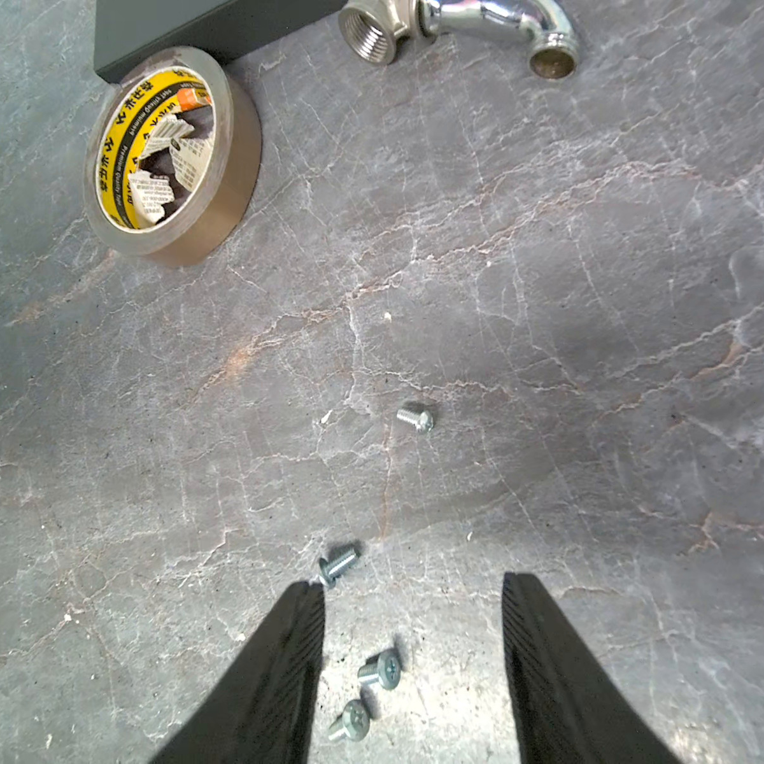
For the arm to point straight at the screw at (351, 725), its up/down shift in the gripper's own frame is 9.3 cm down.
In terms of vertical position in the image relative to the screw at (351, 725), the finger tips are further up.
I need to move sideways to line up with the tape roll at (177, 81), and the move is 12.3 cm left.
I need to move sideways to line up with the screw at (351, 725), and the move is 2.3 cm left.
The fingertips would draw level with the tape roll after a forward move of 19.4 cm.
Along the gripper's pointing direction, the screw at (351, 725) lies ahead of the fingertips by 2.4 cm.
